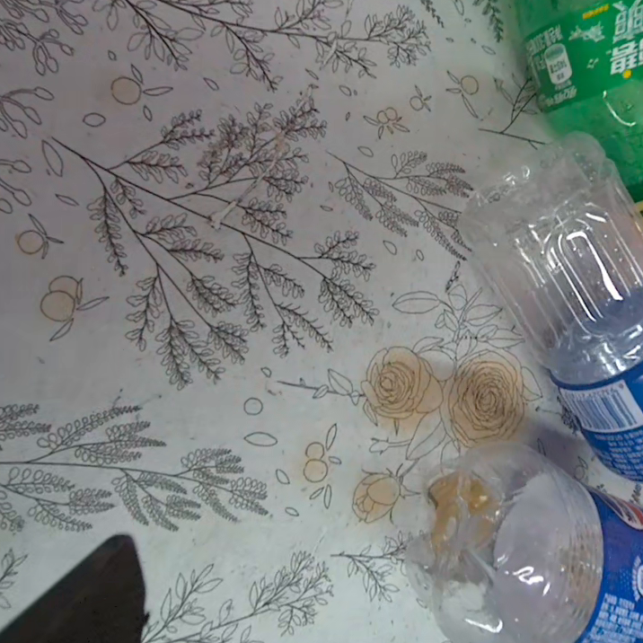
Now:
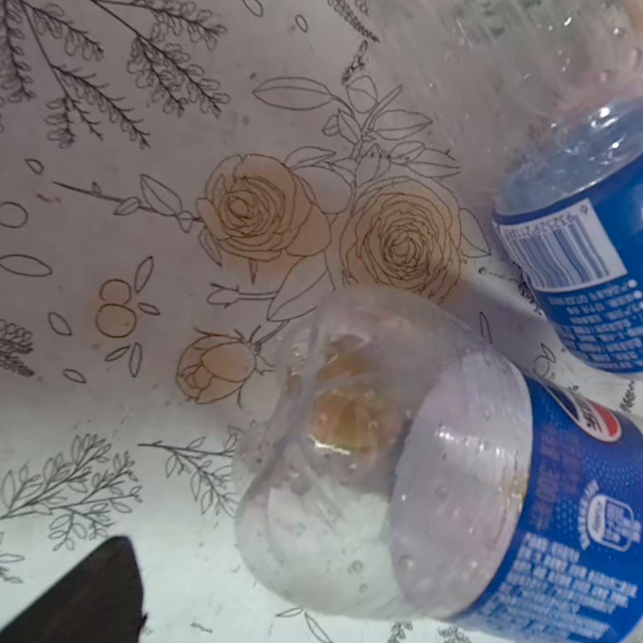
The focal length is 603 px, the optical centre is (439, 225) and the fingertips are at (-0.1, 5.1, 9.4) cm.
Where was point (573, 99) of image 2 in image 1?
[613, 323]
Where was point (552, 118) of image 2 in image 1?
[600, 334]
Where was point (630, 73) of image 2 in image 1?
out of view
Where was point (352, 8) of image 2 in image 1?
[449, 241]
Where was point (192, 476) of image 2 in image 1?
[363, 574]
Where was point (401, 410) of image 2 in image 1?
[528, 524]
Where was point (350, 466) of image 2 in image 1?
[496, 563]
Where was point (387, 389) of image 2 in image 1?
[513, 511]
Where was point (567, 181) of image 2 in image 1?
[608, 368]
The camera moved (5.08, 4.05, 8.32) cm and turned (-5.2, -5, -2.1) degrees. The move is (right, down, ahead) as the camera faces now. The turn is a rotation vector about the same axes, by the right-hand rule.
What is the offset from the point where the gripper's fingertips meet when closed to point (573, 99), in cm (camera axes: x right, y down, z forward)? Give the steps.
In image 1: (613, 323)
Lens distortion: small, but non-square pixels can throw off triangulation
Depth by eye ≈ 12.8 cm
Right of the camera ≈ 2.8 cm
Down from the camera ≈ -2.5 cm
Offset = (right, down, depth) - fingertips = (2.8, -2.5, 12.8) - (-0.1, 5.1, 9.4) = (2.9, -7.6, 3.4) cm
If I closed now, would that point be between the fingertips? no
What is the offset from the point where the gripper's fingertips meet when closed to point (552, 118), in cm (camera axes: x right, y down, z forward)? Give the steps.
In image 1: (600, 334)
Lens distortion: small, but non-square pixels can throw off triangulation
Depth by eye ≈ 13.0 cm
Right of the camera = (x - centre x) * depth / focal length = (552 - 439) * 13.0 / 603 = 2.4 cm
Down from the camera = (y - centre y) * depth / focal length = (118 - 225) * 13.0 / 603 = -2.3 cm
Offset = (right, down, depth) - fingertips = (2.4, -2.3, 13.0) - (-0.1, 5.1, 9.4) = (2.5, -7.4, 3.6) cm
If I closed now, would that point be between the fingertips? no
